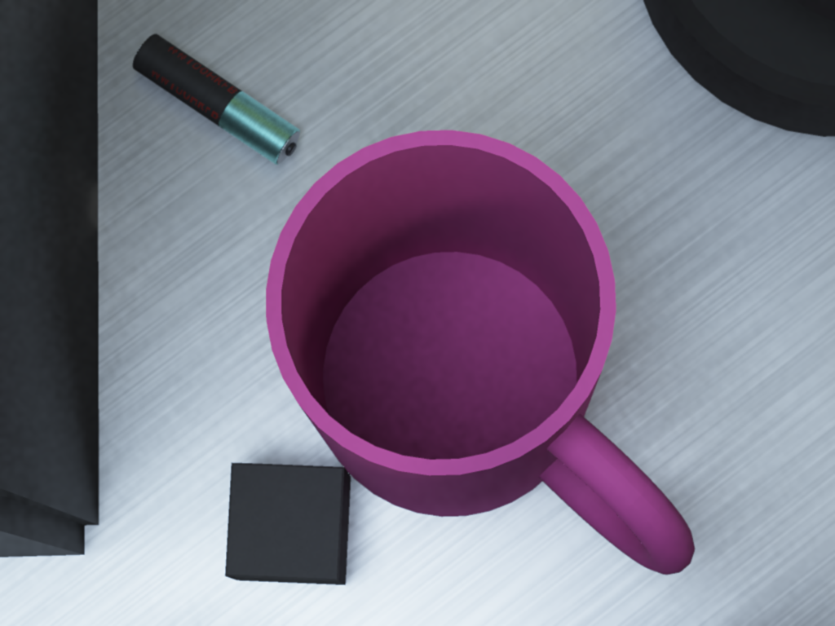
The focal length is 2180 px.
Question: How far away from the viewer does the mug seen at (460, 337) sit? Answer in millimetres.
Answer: 527 millimeters

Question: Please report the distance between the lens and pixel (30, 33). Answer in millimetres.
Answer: 462 millimeters

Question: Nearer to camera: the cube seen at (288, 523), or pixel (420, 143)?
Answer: pixel (420, 143)

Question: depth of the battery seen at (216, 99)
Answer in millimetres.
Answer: 532 millimeters

